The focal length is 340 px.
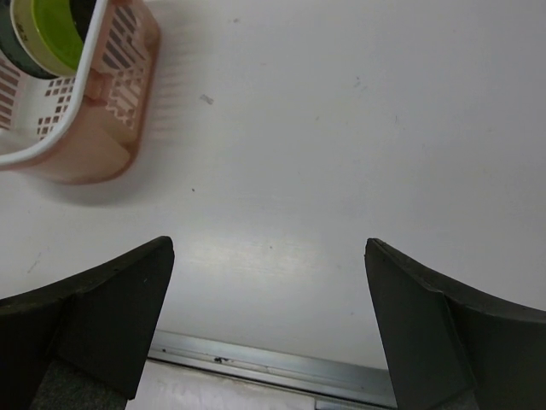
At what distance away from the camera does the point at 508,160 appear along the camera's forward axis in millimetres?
435

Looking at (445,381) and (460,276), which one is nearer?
(445,381)

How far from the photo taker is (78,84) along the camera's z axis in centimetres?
44.0

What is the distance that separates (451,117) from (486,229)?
162mm

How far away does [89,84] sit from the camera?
0.45 m

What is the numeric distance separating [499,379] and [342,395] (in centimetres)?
40.5

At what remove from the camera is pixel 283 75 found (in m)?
0.56

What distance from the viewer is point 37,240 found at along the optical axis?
0.60m

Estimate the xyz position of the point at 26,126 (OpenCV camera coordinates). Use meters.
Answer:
(-0.507, -0.151, 0.661)

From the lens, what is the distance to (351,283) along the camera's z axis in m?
0.44

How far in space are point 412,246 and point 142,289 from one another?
1.271ft

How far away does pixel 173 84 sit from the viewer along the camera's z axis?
0.62 m

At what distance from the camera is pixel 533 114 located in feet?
1.45

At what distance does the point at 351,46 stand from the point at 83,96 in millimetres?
408

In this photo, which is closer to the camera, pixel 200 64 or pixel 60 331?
pixel 60 331

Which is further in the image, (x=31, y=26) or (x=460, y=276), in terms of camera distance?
(x=31, y=26)

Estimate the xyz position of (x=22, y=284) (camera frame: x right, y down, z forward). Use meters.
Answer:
(-0.453, 0.143, 0.582)

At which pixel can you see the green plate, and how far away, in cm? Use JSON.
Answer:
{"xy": [55, 30], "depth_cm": 56.5}
